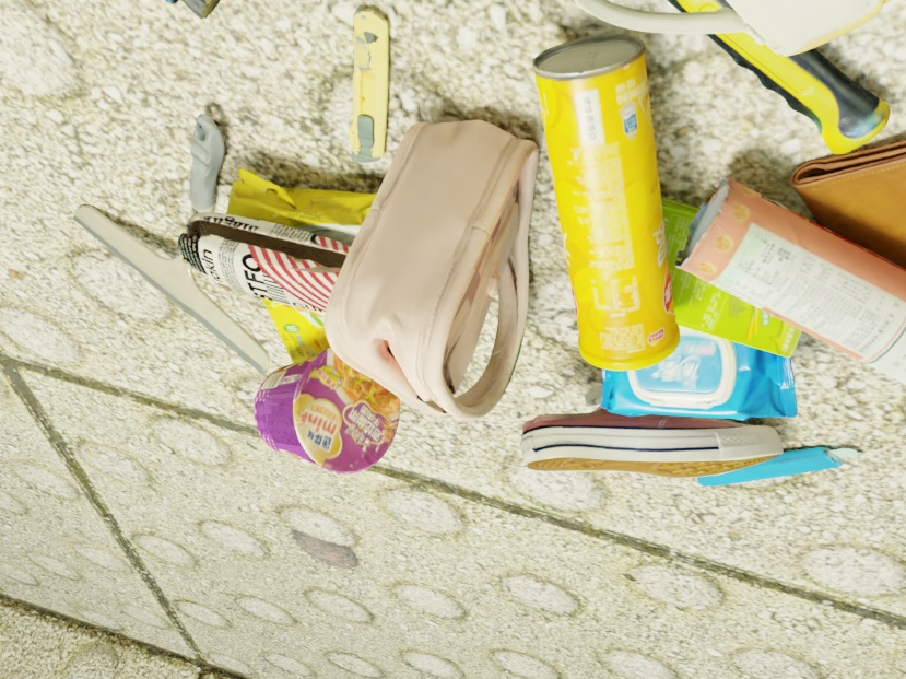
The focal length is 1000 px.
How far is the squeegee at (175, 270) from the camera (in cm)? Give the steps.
Edges: (80, 205), (266, 372)
Actual size across the line of sight ~ 22.1 cm
Size in pixels = sqrt((266 - 80)**2 + (372 - 205)**2) = 250 px
Depth = focal length * actual size / size in pixels = 1000 * 22.1 / 250 = 88.4 cm
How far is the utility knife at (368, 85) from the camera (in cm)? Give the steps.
Edges: (371, 6), (368, 162)
Actual size across the line of sight ~ 11.4 cm
Size in pixels = sqrt((371 - 368)**2 + (162 - 6)**2) = 156 px
Depth = focal length * actual size / size in pixels = 1000 * 11.4 / 156 = 73.1 cm
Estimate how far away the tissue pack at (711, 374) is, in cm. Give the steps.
Edges: (602, 373), (795, 382)
Actual size across the line of sight ~ 15.2 cm
Size in pixels = sqrt((795 - 602)**2 + (382 - 373)**2) = 193 px
Depth = focal length * actual size / size in pixels = 1000 * 15.2 / 193 = 78.8 cm
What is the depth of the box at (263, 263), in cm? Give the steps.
Edges: (179, 239), (336, 280)
Actual size across the line of sight ~ 12.8 cm
Size in pixels = sqrt((336 - 179)**2 + (280 - 239)**2) = 162 px
Depth = focal length * actual size / size in pixels = 1000 * 12.8 / 162 = 79.0 cm
